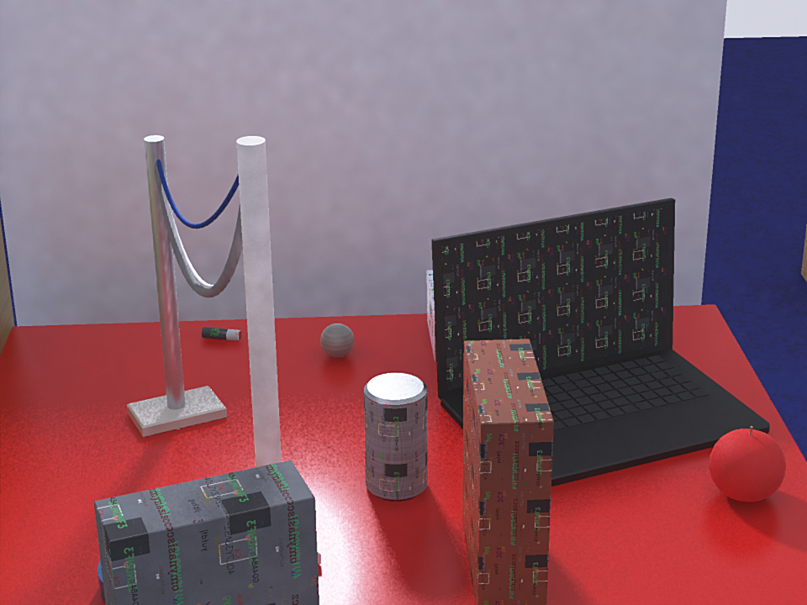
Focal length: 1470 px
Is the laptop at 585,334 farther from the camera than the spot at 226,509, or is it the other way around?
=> the laptop at 585,334
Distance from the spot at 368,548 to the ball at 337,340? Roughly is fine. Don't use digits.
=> forty-one centimetres
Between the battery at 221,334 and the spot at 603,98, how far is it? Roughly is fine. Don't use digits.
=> sixty centimetres
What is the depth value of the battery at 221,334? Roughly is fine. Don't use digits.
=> one hundred eighty-nine centimetres
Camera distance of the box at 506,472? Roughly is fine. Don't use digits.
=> one hundred thirty centimetres
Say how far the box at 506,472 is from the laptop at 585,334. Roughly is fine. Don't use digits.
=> fifty-one centimetres
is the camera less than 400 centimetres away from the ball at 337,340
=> yep
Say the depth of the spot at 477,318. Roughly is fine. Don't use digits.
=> one hundred seventy-one centimetres
